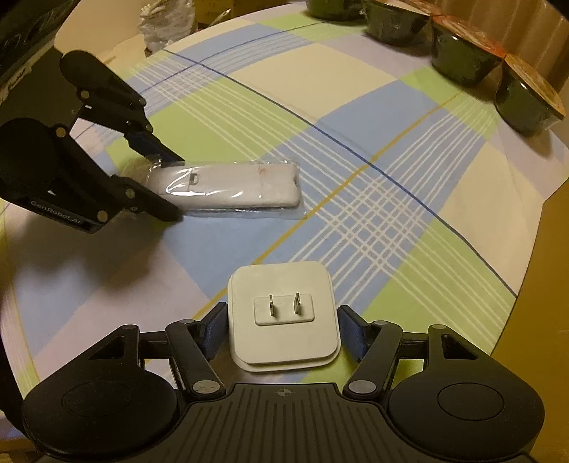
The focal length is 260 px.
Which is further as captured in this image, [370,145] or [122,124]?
[370,145]

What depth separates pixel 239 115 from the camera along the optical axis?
23.7cm

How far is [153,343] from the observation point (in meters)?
0.082

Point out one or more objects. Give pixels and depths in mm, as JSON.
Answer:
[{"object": "plug", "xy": [282, 315], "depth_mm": 114}]

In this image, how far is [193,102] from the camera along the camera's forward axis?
0.249 meters

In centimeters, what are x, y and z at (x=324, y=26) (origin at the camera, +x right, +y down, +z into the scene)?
(7.7, -39.6, 35.7)

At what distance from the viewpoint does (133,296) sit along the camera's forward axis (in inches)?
6.30

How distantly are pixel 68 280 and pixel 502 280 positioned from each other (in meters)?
0.358

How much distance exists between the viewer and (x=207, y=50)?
1.021ft

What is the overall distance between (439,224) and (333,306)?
0.431 feet

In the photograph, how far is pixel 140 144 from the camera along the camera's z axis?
0.557 ft

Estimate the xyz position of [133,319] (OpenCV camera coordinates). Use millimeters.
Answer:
(-99, 49, 153)

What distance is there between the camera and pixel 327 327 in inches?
4.47

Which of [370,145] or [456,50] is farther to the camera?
[456,50]

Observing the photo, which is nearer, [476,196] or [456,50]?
[476,196]

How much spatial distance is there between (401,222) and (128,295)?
8.06 inches

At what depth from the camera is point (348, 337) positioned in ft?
0.360

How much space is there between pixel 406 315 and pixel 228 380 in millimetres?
117
